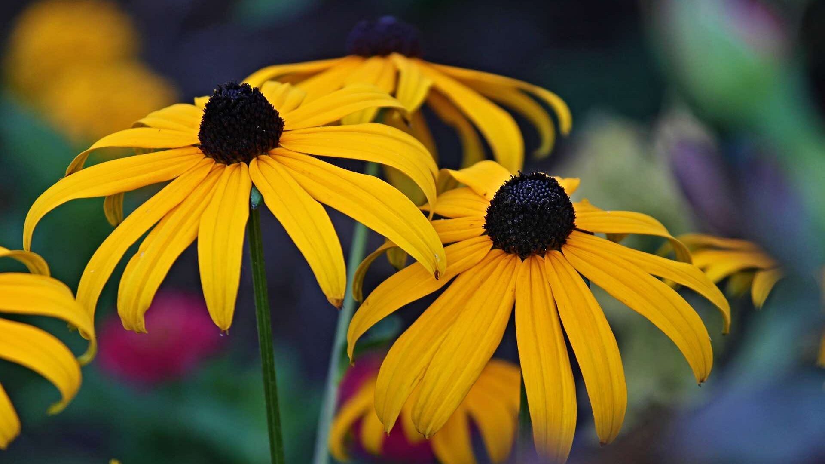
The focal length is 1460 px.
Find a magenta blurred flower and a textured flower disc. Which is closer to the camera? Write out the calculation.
Magenta blurred flower: pixel (160, 341), depth ≈ 42.0 cm
Textured flower disc: pixel (530, 216), depth ≈ 24.3 cm
Comparison: 24.3 < 42.0
Closer to the camera: textured flower disc
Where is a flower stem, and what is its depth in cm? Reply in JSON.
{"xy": [340, 339], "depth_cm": 27.7}
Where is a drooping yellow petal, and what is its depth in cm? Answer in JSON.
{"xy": [544, 362], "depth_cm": 22.7}
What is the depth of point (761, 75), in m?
0.31
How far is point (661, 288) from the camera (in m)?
0.24
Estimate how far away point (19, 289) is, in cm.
21.9
